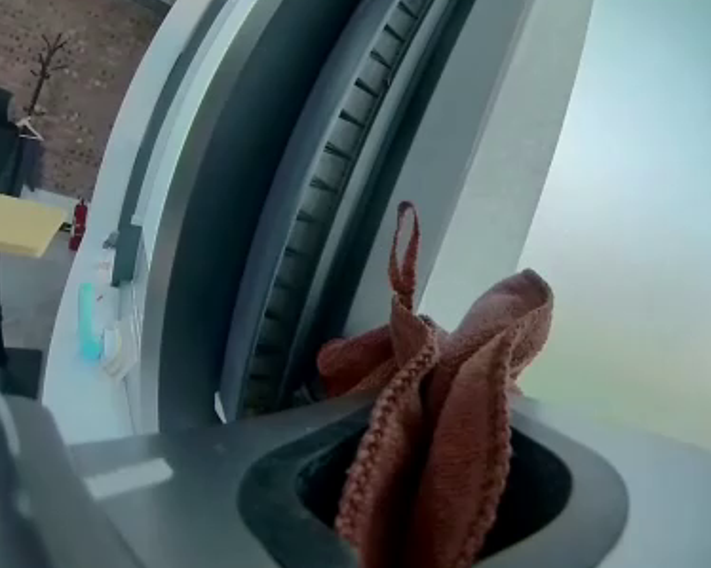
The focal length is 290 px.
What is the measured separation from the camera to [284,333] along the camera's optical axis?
0.431 ft

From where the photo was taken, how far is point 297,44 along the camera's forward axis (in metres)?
0.108

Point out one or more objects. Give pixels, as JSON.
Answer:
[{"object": "cloth", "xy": [451, 384]}]

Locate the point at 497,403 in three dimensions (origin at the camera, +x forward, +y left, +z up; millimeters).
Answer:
(69, -36, -34)

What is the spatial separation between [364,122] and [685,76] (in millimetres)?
166

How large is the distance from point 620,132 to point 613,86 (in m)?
0.029

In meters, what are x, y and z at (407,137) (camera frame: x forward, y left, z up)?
(0.115, -0.021, 0.064)

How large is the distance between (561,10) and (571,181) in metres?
0.125

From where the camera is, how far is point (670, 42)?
0.058m

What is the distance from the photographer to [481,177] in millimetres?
141

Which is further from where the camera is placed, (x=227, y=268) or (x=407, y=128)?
(x=227, y=268)

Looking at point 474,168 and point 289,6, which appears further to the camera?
point 474,168

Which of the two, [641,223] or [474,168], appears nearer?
[641,223]

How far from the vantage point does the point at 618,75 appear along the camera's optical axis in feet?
0.273

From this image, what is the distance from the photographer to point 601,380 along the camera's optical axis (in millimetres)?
95

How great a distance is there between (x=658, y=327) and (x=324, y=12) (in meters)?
0.210

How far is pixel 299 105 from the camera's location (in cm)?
11.9

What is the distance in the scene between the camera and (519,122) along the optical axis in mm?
124
